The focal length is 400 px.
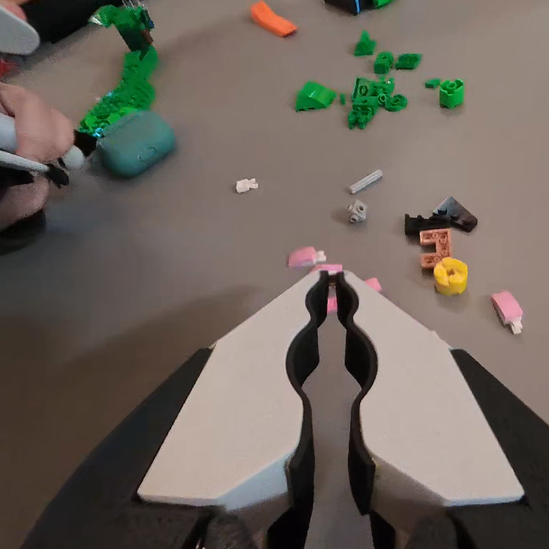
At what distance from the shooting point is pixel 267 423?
0.249 ft

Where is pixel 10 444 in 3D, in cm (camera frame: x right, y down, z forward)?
(-13.8, 9.3, 23.2)

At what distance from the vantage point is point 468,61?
0.963 feet

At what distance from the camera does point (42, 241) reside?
338 millimetres

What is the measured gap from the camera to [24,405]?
24.5 centimetres

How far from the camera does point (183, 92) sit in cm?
40.8

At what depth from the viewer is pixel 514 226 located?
198 mm

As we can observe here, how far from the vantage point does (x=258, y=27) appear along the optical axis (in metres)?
0.439

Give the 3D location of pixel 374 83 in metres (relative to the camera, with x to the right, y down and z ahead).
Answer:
(0.077, -0.137, 0.298)

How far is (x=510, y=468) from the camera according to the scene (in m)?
0.060

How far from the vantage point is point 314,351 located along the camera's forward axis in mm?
106

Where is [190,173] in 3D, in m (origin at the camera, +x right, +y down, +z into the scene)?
(-0.059, -0.074, 0.327)
